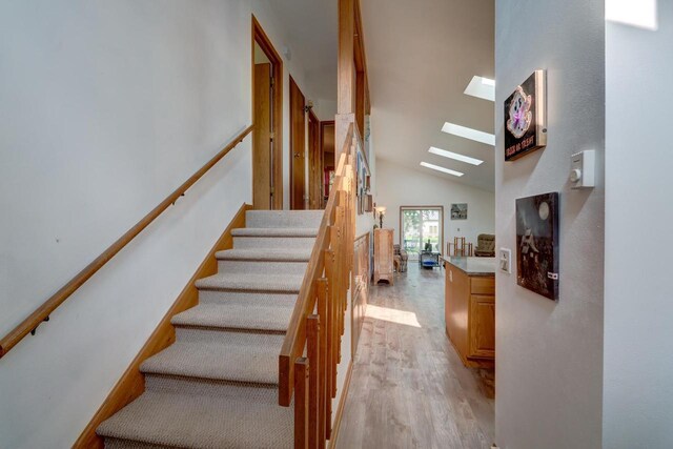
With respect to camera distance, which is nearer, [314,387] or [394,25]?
[314,387]

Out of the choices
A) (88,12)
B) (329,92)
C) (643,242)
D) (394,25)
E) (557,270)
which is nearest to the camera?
(643,242)

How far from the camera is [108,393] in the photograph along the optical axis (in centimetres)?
145

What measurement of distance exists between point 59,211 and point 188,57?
4.69ft

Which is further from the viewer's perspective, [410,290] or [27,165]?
[410,290]

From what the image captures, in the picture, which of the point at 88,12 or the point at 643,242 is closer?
the point at 643,242

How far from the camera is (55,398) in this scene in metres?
1.22

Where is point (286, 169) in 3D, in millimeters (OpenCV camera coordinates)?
(-708, -775, 4137)

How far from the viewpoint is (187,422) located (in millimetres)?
1389

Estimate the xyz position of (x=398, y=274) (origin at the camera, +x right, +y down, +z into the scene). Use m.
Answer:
(1.66, 1.36, 7.88)

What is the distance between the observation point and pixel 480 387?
7.87 ft

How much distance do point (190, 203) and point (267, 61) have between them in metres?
2.80

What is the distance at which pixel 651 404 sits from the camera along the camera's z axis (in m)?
0.84

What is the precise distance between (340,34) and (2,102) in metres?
2.27

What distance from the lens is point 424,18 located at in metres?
3.17

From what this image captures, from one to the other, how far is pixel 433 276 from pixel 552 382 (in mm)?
6942

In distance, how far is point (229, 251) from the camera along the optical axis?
7.84 feet

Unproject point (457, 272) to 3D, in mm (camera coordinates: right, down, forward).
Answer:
(1258, 501, 3025)

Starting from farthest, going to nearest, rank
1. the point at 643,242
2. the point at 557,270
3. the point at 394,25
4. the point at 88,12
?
the point at 394,25
the point at 88,12
the point at 557,270
the point at 643,242

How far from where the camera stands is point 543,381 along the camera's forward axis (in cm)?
115

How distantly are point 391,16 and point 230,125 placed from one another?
2299 mm

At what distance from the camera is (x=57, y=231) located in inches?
48.1

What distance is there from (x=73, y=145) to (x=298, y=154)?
3460 millimetres
